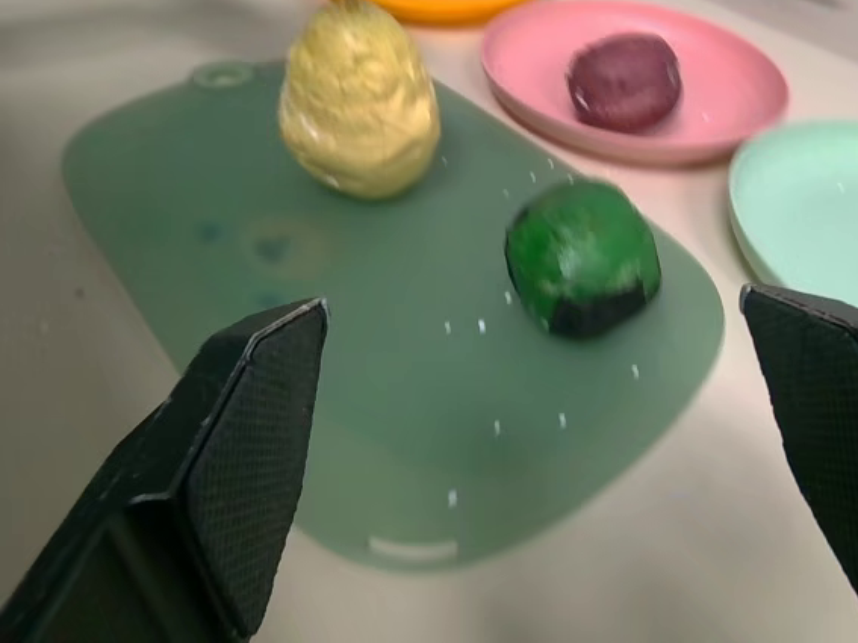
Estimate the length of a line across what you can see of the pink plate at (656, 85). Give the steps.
True span ≈ 19.3 cm
Endpoints: (481, 48), (783, 113)
Span in pixels = √((783 − 481)² + (113 − 48)²) = 309 px
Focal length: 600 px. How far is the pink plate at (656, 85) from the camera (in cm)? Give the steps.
Distance from the camera = focal length × true span / span in pixels = 600 × 19.3 / 309 = 37.5 cm
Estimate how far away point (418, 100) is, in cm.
25.8
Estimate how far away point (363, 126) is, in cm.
24.6
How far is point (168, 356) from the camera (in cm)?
21.8
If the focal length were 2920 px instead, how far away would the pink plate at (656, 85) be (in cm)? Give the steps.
Distance from the camera = focal length × true span / span in pixels = 2920 × 19.3 / 309 = 182.4 cm
